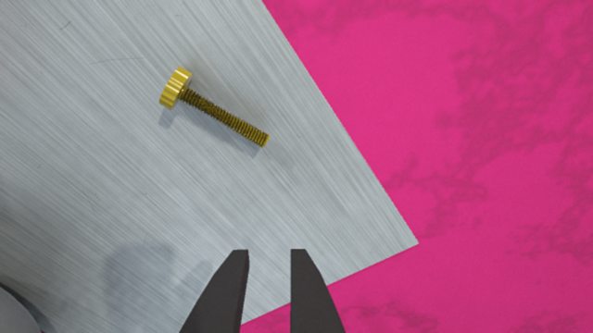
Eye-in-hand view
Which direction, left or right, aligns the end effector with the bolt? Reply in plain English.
I'd say left.
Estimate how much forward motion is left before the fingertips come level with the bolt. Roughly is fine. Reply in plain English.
It's 49 mm.
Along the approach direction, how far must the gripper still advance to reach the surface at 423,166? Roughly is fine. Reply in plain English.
The surface at 423,166: 65 mm.
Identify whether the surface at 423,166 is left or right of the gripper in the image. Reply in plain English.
It's right for the surface at 423,166.
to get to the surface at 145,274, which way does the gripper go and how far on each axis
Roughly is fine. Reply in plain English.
The move is 92 mm left, 79 mm down and 62 mm forward.
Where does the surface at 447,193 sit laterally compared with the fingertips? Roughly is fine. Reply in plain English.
102 mm right to line up with the surface at 447,193.
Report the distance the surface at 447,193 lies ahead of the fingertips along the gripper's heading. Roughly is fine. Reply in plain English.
Roughly 65 mm.
